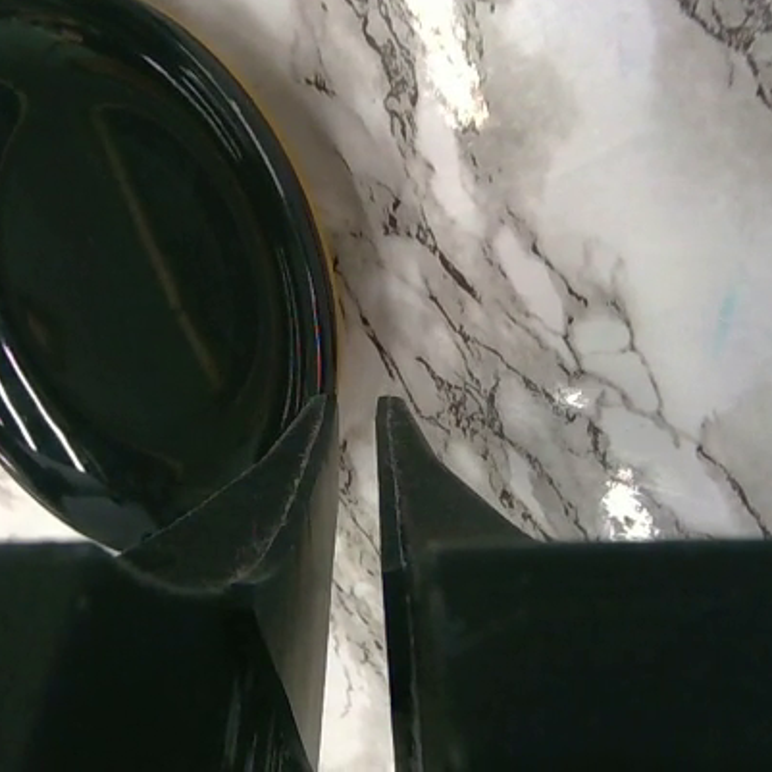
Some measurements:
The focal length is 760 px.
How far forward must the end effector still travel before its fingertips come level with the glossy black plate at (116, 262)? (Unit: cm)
5.3 cm
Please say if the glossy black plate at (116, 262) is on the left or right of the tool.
left
